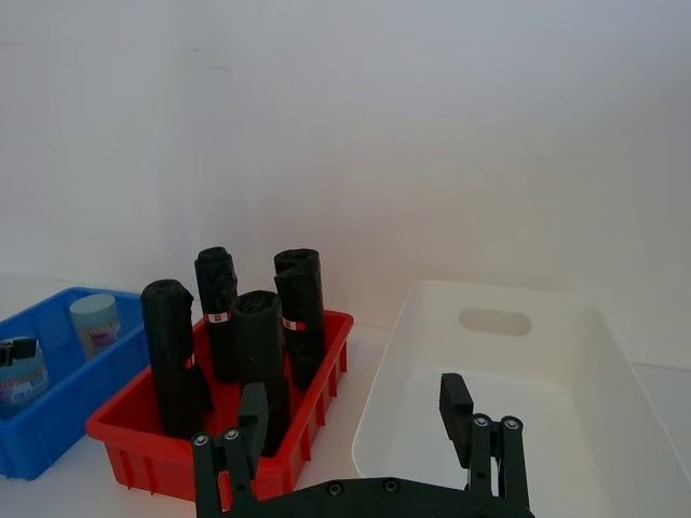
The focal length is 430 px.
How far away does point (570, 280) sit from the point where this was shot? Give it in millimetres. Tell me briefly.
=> Around 520 millimetres.
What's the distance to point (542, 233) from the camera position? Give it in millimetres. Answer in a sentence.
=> The depth is 509 millimetres.
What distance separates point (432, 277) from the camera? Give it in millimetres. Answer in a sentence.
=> It's 570 millimetres away.
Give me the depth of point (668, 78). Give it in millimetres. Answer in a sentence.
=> I'd say 420 millimetres.
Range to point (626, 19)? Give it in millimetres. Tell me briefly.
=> Approximately 413 millimetres.
